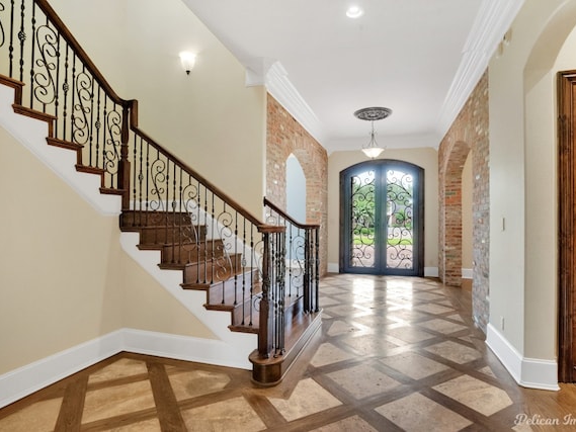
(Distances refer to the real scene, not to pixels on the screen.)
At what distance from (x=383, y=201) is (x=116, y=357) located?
239 inches

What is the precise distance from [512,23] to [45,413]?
14.9ft

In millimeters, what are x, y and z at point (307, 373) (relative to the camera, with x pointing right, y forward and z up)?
(157, 2695, -1289)

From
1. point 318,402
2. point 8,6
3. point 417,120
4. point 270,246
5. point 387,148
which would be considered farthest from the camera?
point 387,148

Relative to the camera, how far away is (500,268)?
119 inches

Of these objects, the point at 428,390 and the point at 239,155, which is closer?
the point at 428,390

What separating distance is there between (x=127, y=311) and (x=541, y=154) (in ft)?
12.5

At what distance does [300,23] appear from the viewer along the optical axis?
3130 millimetres

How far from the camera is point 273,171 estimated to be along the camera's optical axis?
15.1 feet

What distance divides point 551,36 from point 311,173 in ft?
16.4

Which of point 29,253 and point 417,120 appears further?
point 417,120

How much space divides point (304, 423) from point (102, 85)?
3325mm

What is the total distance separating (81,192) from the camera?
2854 mm

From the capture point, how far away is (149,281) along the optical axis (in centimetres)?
311

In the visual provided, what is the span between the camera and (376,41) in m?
3.43

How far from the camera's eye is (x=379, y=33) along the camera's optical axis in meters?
3.28

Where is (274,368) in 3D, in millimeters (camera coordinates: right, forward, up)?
(-101, 2534, -1172)

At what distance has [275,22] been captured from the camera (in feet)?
10.3

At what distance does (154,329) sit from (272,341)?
3.82 feet

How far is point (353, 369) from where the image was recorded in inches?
109

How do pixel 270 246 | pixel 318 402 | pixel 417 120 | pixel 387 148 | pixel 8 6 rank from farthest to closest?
pixel 387 148, pixel 417 120, pixel 8 6, pixel 270 246, pixel 318 402

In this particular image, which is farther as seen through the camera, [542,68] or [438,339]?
[438,339]

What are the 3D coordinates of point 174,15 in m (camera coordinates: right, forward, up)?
(-1.58, 4.61, 2.79)
